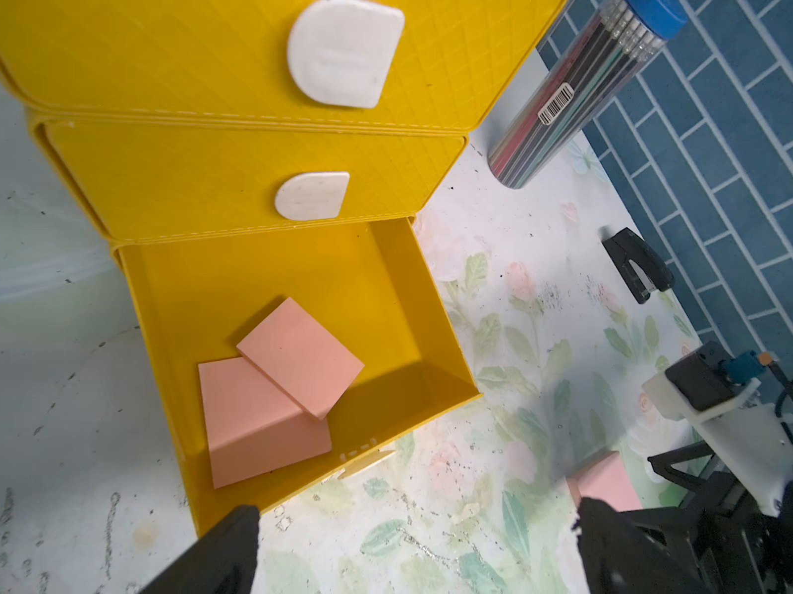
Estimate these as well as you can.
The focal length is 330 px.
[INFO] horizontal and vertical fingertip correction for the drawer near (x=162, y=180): left 10.7 cm, then up 7.4 cm
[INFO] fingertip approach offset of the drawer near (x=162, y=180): 8.7 cm
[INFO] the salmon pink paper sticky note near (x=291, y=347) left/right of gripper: left
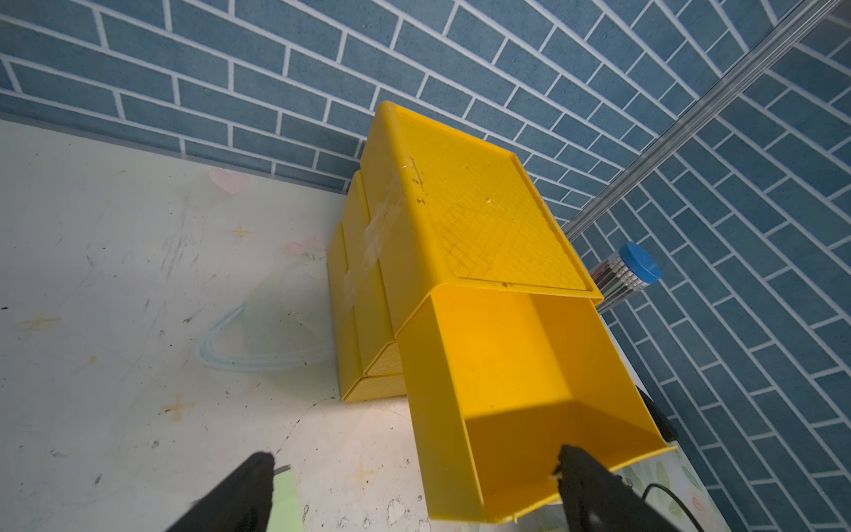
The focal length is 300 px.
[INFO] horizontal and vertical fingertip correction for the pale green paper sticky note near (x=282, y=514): left 12.0 cm, then down 20.3 cm
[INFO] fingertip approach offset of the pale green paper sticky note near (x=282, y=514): 8.9 cm
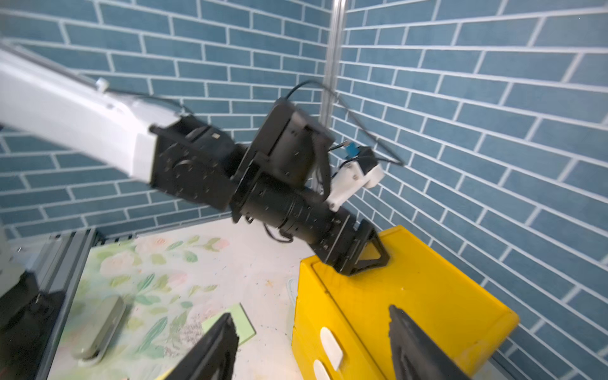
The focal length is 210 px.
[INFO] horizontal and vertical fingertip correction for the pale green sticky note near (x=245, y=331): left 12.6 cm, then down 33.0 cm
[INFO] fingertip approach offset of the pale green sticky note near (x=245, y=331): 20.8 cm
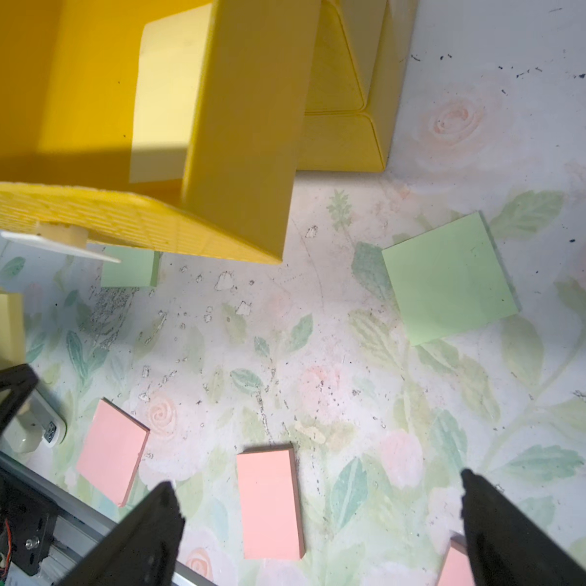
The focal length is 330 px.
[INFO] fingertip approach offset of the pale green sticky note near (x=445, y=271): 17.7 cm
